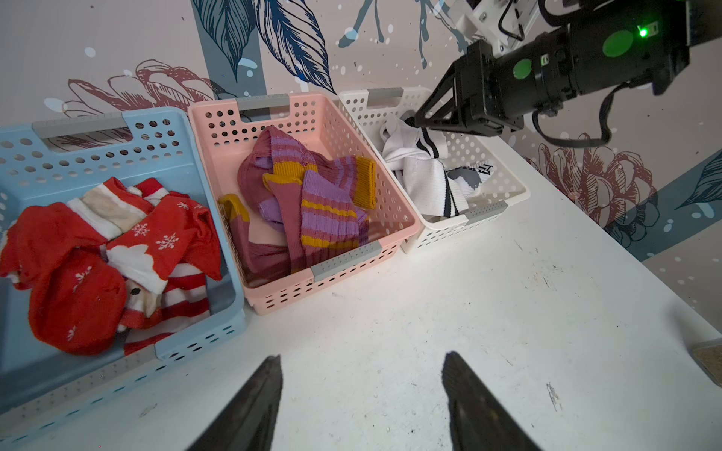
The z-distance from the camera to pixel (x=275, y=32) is 408 mm.
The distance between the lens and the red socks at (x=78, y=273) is 259 mm.
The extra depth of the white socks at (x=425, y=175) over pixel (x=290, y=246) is 56 mm.
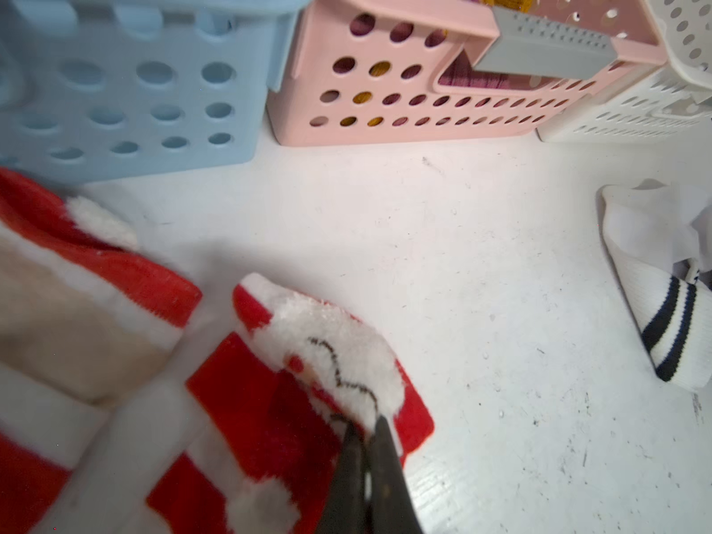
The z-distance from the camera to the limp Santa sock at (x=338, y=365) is 89 mm.
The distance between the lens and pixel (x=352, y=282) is 146 mm.
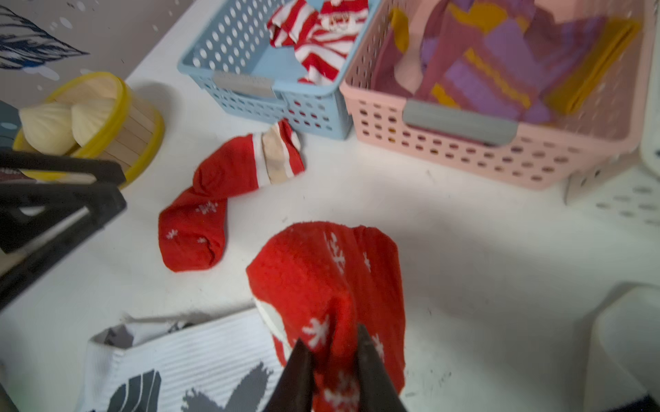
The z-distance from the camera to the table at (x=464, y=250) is 217 mm.
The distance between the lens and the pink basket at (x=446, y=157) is 233 mm.
